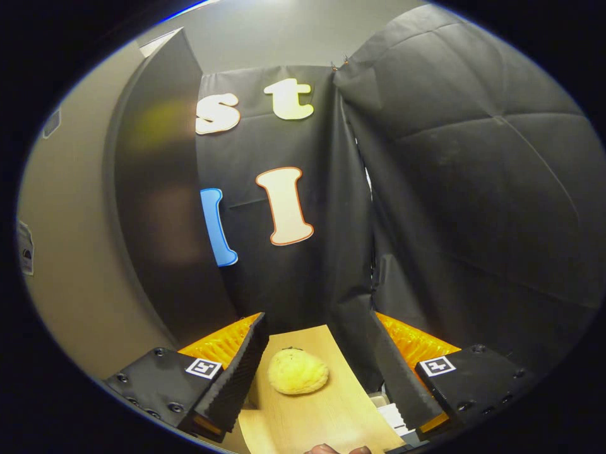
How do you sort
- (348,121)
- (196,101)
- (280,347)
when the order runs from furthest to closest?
(348,121) → (280,347) → (196,101)

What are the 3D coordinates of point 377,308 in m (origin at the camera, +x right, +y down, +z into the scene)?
(0.304, 0.380, 0.733)

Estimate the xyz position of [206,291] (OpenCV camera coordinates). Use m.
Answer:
(-0.217, 0.159, 0.396)

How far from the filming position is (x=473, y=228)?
1.105 ft

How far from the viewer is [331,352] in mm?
559

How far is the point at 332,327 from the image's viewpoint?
0.840 meters

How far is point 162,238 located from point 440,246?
2.050ft

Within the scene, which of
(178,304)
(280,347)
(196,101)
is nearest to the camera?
(178,304)

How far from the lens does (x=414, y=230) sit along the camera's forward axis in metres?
0.551

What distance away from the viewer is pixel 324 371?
1.346 feet

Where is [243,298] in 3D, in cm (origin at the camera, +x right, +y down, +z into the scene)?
(-24.0, 31.8, 73.2)

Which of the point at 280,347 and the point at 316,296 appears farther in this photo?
the point at 316,296

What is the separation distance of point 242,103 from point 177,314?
33.71 inches

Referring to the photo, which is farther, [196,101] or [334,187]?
[334,187]

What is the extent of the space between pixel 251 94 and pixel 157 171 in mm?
690

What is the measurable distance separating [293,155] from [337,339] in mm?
948

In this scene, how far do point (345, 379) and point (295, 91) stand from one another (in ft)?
4.104

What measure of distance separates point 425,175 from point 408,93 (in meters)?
0.282

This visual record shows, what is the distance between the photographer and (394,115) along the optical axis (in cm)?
48.2

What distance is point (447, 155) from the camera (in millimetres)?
354

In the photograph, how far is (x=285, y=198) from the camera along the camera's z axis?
0.743 m

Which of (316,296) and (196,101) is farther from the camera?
(316,296)

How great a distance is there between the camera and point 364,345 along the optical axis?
29.38 inches
